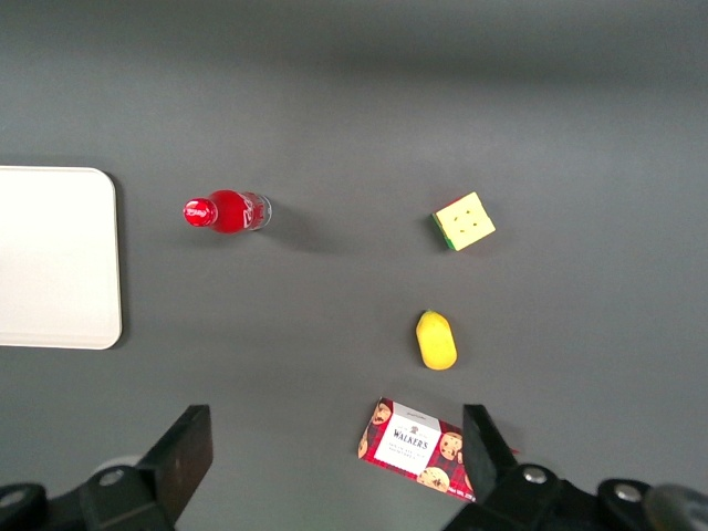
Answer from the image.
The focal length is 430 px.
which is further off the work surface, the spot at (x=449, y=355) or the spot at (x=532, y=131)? It's the spot at (x=449, y=355).
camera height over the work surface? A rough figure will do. The camera is at 596 mm.
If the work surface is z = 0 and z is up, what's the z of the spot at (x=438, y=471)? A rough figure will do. It's 42 mm up.
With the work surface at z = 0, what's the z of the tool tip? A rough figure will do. The drop is 449 mm.
